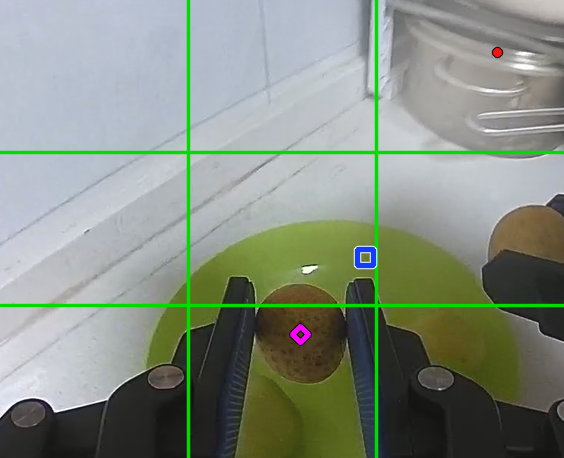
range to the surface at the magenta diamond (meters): 0.121
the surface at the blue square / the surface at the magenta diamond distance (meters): 0.211
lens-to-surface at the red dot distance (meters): 0.330
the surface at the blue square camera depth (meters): 0.324
